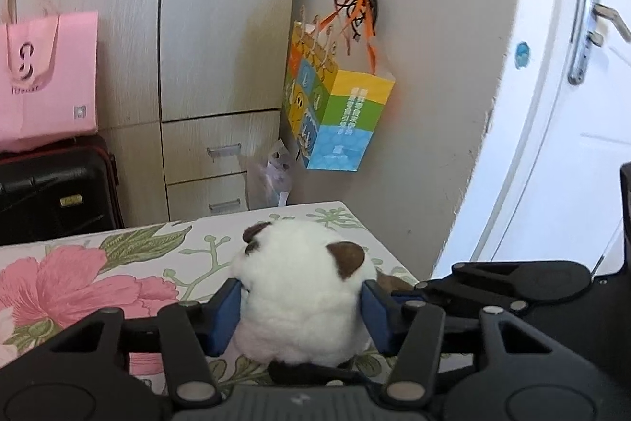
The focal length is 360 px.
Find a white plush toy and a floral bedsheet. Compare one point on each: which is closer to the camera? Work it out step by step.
White plush toy: pixel (299, 292), depth ≈ 14.3 cm
Floral bedsheet: pixel (69, 287), depth ≈ 20.2 cm
Depths: 14.3 < 20.2
Closer to the camera: white plush toy
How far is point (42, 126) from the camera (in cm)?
55.7
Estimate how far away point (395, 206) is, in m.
0.609
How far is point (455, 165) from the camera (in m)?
0.472
